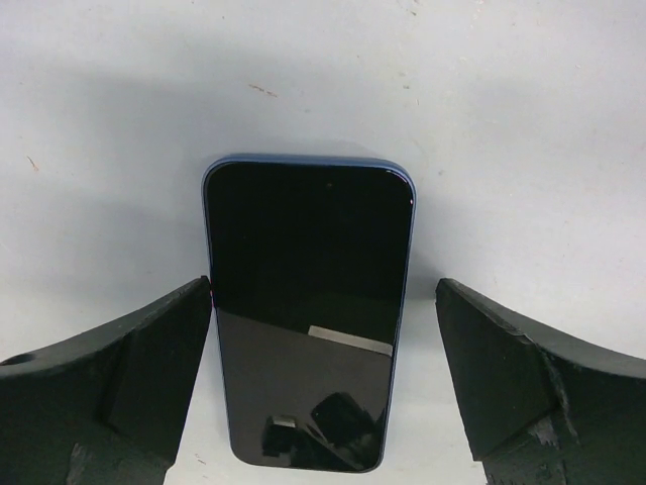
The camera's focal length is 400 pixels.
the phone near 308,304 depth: 153 millimeters
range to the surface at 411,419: 181 millimeters
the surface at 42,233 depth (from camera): 155 millimeters
